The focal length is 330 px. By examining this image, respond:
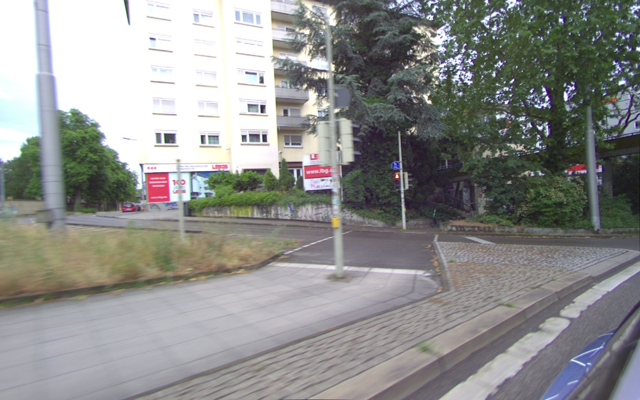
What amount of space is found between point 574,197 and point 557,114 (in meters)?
4.14

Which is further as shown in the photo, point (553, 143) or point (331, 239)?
point (553, 143)

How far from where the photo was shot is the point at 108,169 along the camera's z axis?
75.1 metres

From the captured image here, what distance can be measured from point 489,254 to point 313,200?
1245 cm

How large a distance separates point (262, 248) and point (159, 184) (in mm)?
24411

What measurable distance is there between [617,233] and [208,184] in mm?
25180

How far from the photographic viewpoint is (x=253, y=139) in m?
31.5

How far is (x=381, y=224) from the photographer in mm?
18912

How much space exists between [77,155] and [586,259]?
6824 centimetres

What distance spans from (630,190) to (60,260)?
31356mm

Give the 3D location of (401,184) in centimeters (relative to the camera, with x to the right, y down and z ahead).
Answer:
(447, -58, 1729)

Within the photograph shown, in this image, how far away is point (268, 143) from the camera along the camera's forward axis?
1248 inches

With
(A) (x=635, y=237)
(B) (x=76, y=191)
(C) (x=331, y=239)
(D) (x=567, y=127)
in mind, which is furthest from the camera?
(B) (x=76, y=191)

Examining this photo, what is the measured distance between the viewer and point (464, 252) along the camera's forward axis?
8651 mm

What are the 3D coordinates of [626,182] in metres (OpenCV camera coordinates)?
(21.46, -0.93, 22.87)

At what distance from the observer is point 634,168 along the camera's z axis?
23197mm

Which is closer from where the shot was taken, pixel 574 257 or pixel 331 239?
pixel 574 257

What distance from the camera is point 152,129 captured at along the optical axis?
28.9 meters

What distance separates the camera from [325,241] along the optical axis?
1172cm

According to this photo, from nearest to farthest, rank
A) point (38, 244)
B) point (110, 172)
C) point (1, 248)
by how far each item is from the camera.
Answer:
point (38, 244) < point (1, 248) < point (110, 172)

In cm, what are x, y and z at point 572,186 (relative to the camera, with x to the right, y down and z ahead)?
(1292, -47, 1663)

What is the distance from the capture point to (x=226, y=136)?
1240 inches

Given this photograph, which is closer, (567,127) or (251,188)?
(567,127)
